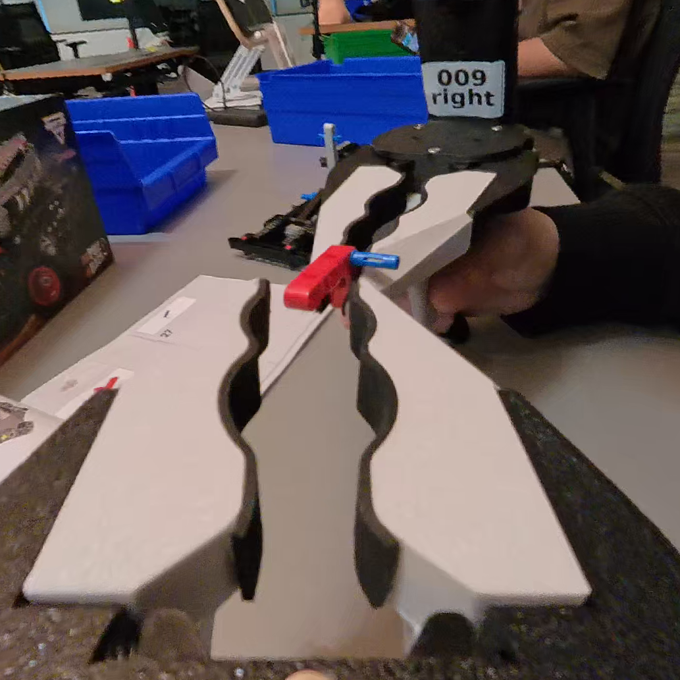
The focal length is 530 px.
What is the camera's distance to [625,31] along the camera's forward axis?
1.07m

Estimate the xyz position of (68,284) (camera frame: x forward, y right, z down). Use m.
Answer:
(0.403, -0.216, -0.045)

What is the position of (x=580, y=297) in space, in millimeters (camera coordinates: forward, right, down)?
(324, 140, -26)

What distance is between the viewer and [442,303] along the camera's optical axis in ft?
0.85

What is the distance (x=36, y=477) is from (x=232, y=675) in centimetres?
4.4

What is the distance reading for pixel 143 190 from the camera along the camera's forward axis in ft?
1.61

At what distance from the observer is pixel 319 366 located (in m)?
0.32

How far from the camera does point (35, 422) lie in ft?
0.79

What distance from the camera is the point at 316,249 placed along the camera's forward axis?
200mm

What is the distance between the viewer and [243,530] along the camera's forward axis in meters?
0.07

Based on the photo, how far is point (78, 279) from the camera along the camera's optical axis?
41.5 cm

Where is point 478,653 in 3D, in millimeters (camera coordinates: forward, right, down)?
(64, 16, 37)

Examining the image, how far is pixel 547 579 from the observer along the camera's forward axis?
67 mm
